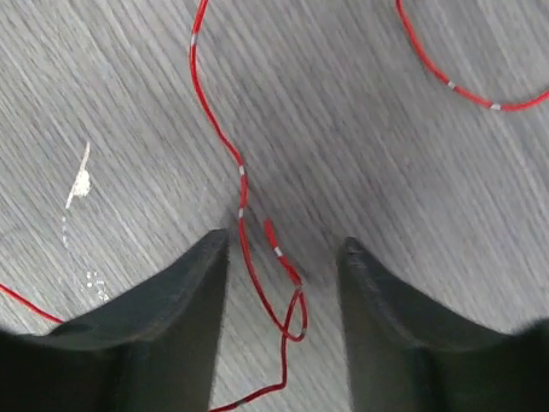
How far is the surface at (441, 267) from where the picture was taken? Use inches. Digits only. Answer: 6
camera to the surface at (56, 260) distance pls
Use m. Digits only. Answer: 0.16
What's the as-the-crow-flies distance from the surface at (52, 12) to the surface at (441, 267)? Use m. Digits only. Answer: 0.14
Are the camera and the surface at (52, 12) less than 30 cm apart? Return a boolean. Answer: True
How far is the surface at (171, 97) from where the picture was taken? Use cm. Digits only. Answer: 14
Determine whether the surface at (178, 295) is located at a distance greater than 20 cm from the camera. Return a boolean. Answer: False
